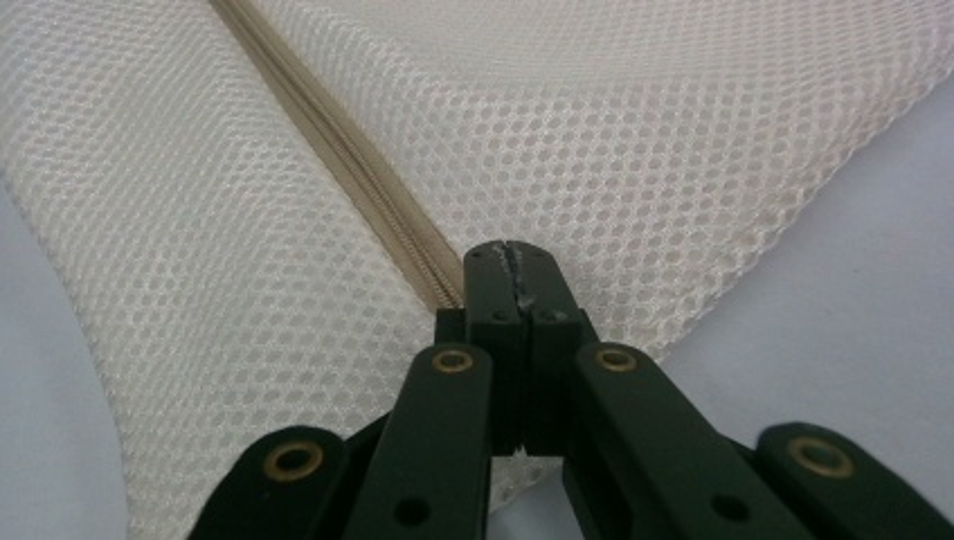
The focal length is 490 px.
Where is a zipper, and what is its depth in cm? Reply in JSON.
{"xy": [338, 145], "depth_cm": 11.8}
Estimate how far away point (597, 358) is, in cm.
7.0
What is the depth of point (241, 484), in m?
0.05
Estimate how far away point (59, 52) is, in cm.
14.3
